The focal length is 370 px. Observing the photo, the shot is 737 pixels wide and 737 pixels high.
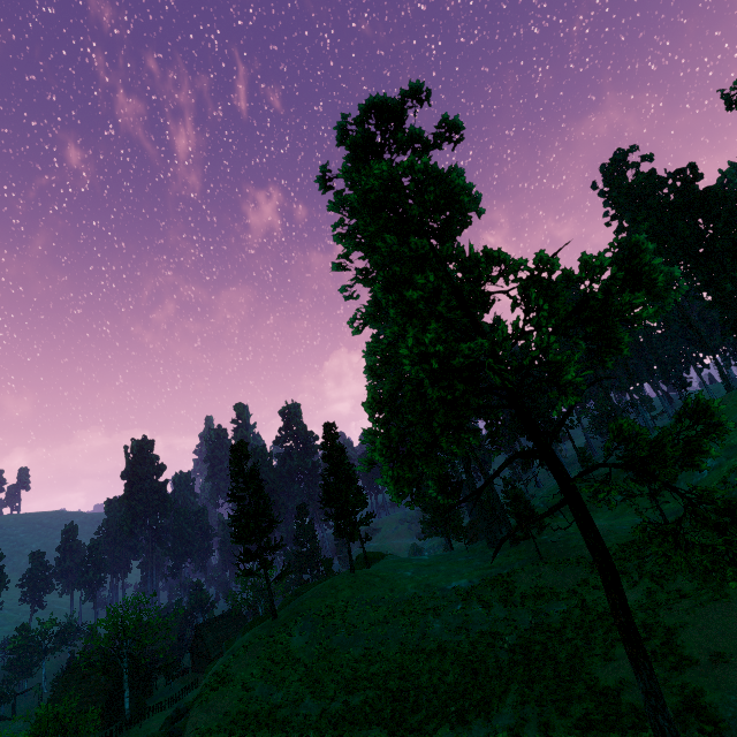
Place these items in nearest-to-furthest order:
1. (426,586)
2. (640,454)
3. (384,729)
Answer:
(640,454)
(384,729)
(426,586)

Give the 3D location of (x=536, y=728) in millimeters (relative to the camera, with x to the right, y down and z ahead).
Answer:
(6838, 14687, 15039)

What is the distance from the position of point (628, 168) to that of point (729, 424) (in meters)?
73.2

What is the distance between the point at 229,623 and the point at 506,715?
69918 mm

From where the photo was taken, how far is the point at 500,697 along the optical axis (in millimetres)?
17922

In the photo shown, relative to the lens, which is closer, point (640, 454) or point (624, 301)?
point (624, 301)

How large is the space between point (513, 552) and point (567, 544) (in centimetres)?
534

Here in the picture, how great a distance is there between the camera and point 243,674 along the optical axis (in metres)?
27.6

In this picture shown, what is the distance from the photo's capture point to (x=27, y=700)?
74812mm

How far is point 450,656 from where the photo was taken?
24828mm

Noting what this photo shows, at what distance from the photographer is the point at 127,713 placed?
52.1 metres

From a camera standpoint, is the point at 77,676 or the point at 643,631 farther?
the point at 77,676

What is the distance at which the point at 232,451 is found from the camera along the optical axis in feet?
121

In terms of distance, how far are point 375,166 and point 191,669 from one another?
89.7 metres

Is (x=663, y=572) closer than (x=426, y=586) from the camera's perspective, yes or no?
Yes

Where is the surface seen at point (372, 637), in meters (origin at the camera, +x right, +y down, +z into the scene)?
(0.32, 21.34, 29.25)

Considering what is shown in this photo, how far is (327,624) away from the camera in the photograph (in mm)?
30922

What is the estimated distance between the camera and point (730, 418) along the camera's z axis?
1863 inches

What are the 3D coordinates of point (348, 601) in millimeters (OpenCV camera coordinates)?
(-1813, 20982, 33156)

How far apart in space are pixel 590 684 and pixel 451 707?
652 cm

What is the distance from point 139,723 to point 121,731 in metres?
2.30

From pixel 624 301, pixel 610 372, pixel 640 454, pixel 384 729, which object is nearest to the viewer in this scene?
pixel 624 301

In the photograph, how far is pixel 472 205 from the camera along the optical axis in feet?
36.4
